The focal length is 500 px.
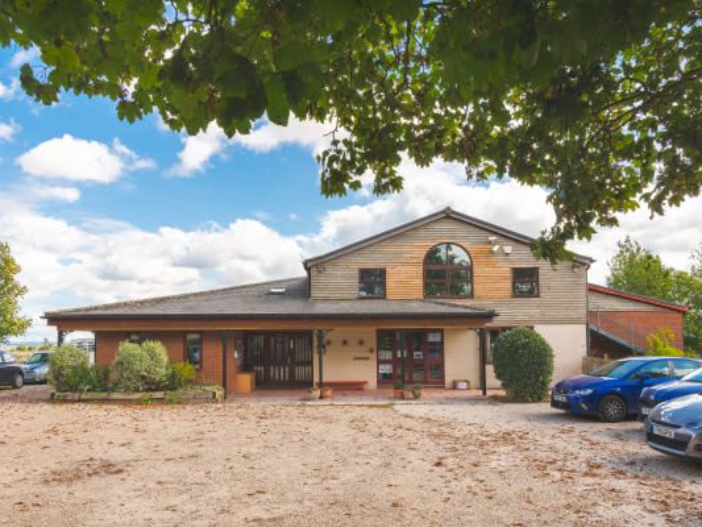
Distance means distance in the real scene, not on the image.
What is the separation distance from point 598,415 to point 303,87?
11223mm

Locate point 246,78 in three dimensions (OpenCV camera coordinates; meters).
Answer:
(-0.54, -0.96, 2.59)

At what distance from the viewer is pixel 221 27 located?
2757mm

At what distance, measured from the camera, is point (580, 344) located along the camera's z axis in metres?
19.1

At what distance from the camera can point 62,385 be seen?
15712mm

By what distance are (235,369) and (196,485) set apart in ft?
38.7

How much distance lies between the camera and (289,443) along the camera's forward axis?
9.03m

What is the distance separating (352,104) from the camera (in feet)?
19.0

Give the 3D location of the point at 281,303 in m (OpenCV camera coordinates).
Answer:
(-2.58, 1.49, 18.40)

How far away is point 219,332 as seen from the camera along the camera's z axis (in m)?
17.6

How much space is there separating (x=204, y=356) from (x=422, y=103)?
14.2 metres

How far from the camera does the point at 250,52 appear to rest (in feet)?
9.80

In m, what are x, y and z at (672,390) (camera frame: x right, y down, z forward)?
(6.12, 2.42, 9.37)

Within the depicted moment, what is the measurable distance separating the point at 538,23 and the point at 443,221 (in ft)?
56.1

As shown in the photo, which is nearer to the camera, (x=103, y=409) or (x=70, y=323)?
(x=103, y=409)

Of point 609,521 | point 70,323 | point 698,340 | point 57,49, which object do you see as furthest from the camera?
point 698,340

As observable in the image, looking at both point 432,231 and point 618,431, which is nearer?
point 618,431

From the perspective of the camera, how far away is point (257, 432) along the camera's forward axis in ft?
33.0

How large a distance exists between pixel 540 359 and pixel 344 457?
891 centimetres

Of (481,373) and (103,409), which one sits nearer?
(103,409)

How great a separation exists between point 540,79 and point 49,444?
10096 mm

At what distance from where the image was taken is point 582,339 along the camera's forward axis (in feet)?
62.7

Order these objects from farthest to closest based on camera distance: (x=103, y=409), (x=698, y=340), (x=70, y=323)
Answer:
(x=698, y=340) > (x=70, y=323) > (x=103, y=409)
